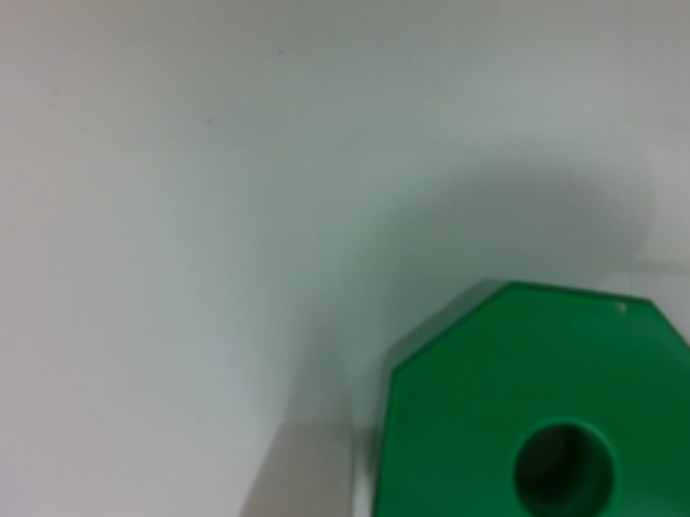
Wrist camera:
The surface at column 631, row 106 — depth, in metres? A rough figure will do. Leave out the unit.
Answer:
0.15
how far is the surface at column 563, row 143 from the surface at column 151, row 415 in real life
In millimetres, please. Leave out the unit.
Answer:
97
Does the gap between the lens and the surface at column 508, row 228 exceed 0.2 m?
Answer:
No.
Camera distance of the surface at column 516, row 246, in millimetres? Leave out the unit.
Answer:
150
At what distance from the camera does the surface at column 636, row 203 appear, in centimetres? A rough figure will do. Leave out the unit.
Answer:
15
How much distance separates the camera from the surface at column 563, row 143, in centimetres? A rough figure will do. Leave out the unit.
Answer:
15
